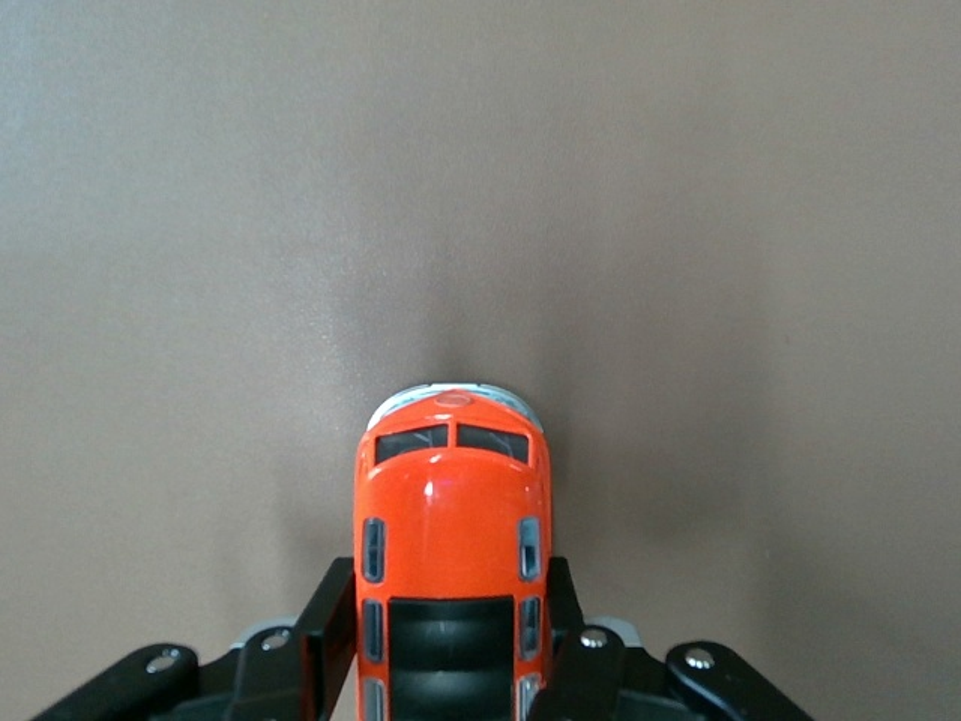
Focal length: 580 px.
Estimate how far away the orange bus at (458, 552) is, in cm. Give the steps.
Physical span ≈ 4.6 cm
Endpoints: (355, 552), (550, 552)
Span in pixels = 550 - 355 = 195 px
Depth = focal length × physical span / span in pixels = 580 × 4.6 / 195 = 13.7 cm
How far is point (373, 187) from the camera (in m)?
0.174
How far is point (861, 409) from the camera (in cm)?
18.1
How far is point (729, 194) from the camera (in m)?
0.178
